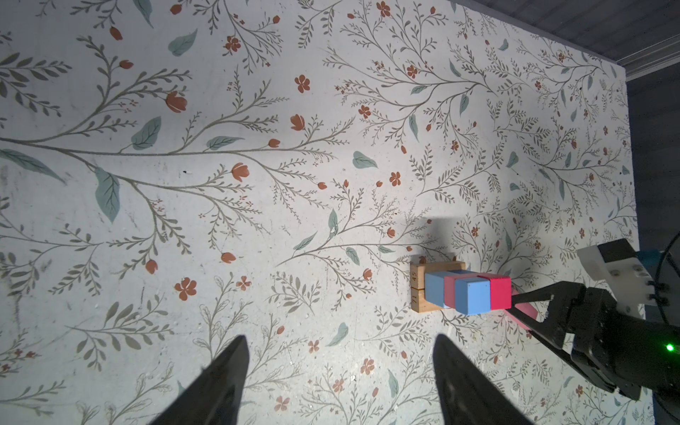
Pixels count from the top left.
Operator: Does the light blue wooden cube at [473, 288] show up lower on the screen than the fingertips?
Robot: no
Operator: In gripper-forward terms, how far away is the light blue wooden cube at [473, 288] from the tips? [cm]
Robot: ~10.8cm
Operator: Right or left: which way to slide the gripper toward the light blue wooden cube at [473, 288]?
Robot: right
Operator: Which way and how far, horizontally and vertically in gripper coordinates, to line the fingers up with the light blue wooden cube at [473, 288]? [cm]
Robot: 12.7cm right and 7.3cm down
